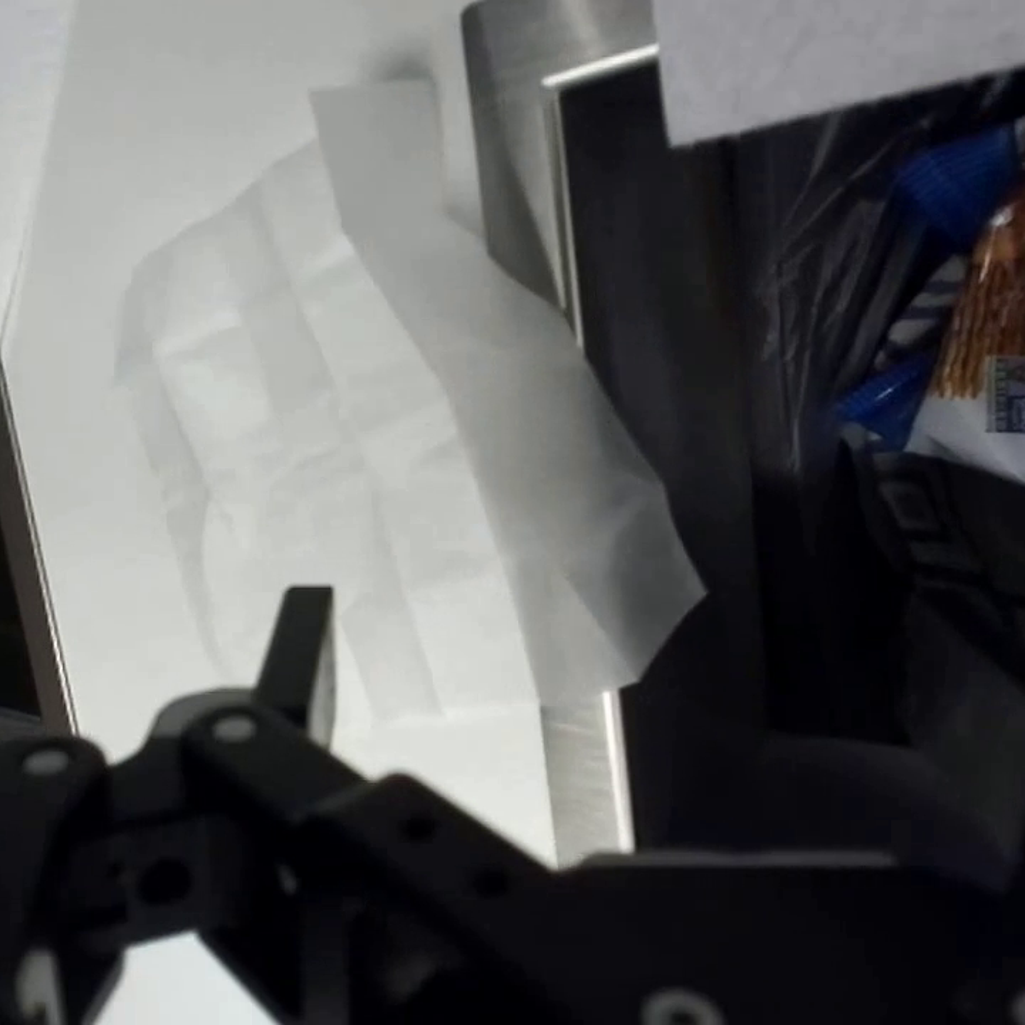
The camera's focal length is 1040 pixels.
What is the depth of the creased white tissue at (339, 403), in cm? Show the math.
Real span ≈ 13.0 cm
Endpoints: (226, 209), (513, 702)
Span in the image = √((513 - 226)² + (702 - 209)²) = 570 px
Distance = focal length · real span / span in the image = 1040 · 13.0 / 570 = 23.7 cm
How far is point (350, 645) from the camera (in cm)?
25.0
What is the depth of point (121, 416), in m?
0.29
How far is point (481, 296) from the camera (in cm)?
20.4
